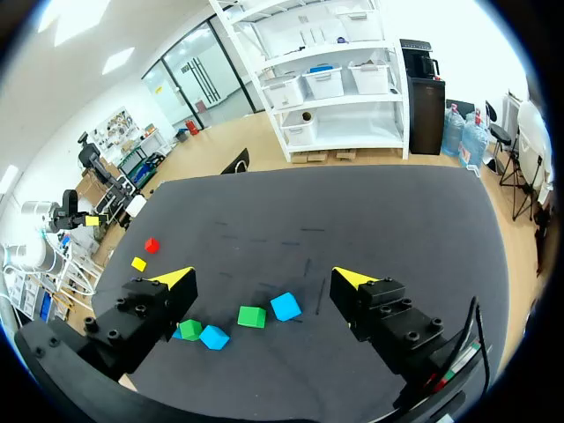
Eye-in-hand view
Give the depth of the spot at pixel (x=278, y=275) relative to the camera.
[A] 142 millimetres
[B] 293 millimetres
[B] 293 millimetres

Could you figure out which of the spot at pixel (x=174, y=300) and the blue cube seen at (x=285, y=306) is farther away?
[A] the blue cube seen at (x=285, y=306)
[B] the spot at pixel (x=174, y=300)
[A] the blue cube seen at (x=285, y=306)

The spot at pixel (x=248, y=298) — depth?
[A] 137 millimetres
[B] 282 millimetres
[B] 282 millimetres

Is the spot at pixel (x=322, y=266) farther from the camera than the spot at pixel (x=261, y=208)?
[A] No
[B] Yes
[A] No

